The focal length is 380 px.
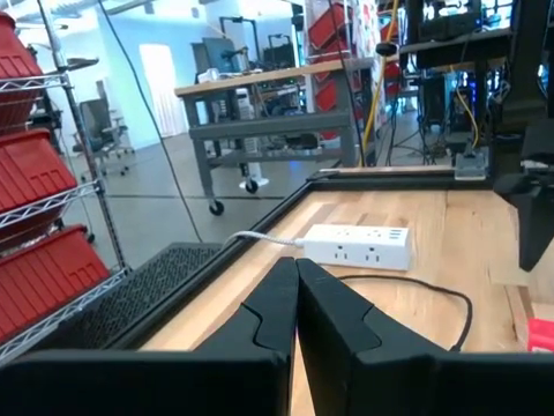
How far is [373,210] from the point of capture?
65.8cm

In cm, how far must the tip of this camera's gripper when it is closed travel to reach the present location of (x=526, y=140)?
34.7

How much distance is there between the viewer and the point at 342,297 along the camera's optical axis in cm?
7.8

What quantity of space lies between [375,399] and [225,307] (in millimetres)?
405

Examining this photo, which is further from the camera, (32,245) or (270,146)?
(270,146)

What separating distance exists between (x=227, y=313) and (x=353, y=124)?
1851mm

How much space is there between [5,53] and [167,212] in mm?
2036

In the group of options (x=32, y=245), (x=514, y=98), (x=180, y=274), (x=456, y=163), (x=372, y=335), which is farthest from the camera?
(x=32, y=245)

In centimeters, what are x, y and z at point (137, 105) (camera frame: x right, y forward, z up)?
(-182.5, 484.7, 133.6)

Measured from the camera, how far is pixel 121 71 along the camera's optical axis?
4.704 m

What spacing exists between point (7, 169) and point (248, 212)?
1800 millimetres

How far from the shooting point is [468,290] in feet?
1.320

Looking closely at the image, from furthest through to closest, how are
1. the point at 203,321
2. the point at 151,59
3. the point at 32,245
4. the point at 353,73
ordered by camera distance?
the point at 151,59, the point at 353,73, the point at 32,245, the point at 203,321

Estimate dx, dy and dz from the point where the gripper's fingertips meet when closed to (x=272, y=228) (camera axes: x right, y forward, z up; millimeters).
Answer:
(-14, 541, -15)

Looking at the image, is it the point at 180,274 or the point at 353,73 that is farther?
the point at 353,73

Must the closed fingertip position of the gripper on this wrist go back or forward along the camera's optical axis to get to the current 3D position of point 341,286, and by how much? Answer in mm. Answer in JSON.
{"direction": "back", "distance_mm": 25}

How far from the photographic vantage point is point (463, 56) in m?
1.062

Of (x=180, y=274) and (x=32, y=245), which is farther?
(x=32, y=245)

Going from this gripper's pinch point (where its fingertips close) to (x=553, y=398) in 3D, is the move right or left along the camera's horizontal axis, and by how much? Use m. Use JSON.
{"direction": "right", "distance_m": 0.020}

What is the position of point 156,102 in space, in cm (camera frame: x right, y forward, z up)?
(-155.9, 478.5, 136.0)

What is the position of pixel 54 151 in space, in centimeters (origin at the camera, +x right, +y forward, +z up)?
(-71.1, 116.9, 17.9)

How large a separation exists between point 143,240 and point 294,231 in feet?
6.896

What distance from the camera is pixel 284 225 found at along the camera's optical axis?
2.147 ft

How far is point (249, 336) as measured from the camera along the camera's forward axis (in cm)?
6.1

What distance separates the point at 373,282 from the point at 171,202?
3.006 metres

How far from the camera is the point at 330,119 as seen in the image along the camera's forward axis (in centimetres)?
214.9

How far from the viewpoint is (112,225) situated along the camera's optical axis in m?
1.293
